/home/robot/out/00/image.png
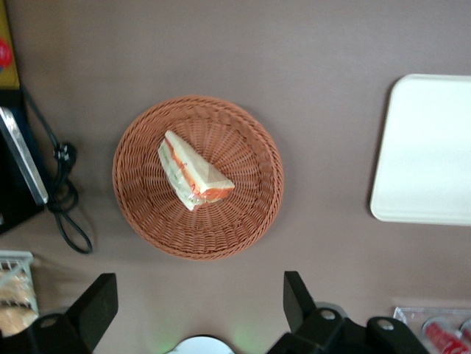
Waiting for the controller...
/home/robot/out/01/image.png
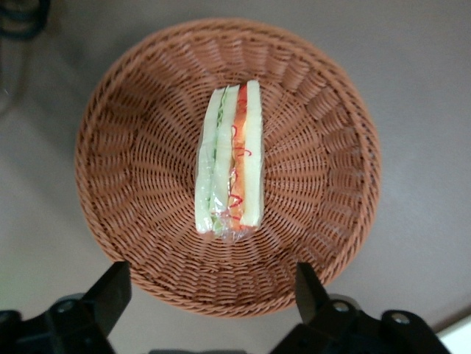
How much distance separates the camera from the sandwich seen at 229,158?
Around 0.228 m

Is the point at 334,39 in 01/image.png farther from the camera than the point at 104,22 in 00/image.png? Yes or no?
No

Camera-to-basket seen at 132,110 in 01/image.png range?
Around 0.285 m

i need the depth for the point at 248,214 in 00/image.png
Around 0.540 m

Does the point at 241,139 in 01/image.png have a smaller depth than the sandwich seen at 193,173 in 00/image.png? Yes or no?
Yes

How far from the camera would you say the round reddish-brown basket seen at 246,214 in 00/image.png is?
Around 0.543 m

